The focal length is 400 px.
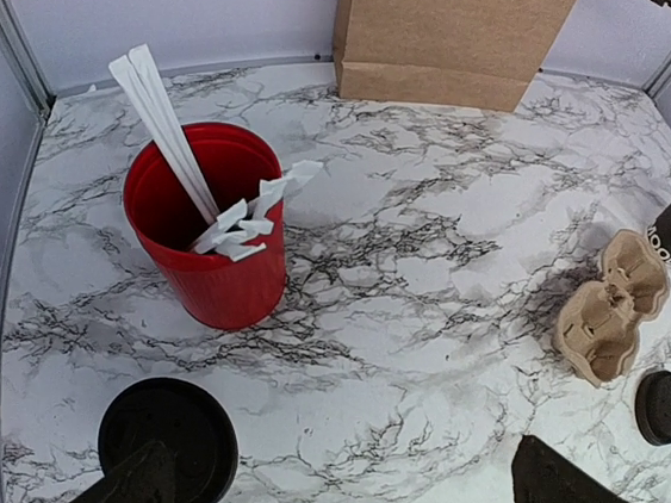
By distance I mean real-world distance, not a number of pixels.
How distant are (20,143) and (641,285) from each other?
0.85 metres

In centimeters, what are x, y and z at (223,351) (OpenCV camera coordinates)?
(-10.0, 8.9, 34.3)

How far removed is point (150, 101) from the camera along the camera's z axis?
23.3cm

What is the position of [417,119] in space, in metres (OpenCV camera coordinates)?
(0.107, -0.171, 0.498)

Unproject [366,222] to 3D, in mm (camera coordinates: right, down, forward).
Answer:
(32, -30, 418)

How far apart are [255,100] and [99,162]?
0.21 metres

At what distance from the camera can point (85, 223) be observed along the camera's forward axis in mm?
385

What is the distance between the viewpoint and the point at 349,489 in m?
0.30

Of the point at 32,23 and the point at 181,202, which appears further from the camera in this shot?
the point at 32,23

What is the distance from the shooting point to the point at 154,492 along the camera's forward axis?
0.263 feet

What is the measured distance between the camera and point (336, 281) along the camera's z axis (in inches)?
15.13

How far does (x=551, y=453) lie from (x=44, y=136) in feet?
2.00

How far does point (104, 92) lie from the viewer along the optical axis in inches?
18.80

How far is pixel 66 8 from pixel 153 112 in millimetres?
369

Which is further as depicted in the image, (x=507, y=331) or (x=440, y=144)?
(x=440, y=144)

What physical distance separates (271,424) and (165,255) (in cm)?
17.9

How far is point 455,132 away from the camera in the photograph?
0.49 meters

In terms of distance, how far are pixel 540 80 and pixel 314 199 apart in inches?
18.54

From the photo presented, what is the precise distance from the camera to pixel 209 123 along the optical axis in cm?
26.4

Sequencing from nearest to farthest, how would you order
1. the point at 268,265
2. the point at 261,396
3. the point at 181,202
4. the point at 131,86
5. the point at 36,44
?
the point at 131,86, the point at 268,265, the point at 181,202, the point at 261,396, the point at 36,44

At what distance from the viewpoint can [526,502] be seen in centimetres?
8.0

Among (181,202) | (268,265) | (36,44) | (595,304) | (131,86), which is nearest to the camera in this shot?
(131,86)
